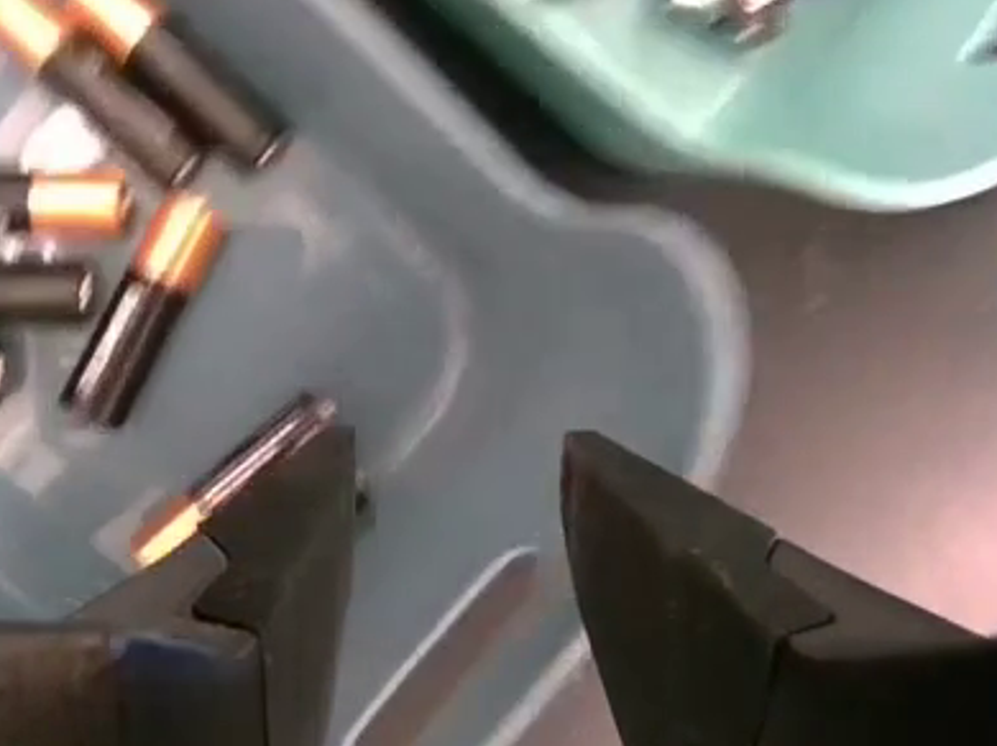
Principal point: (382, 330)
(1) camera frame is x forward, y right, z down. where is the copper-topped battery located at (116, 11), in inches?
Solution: (6.2, -2.0, -2.4)
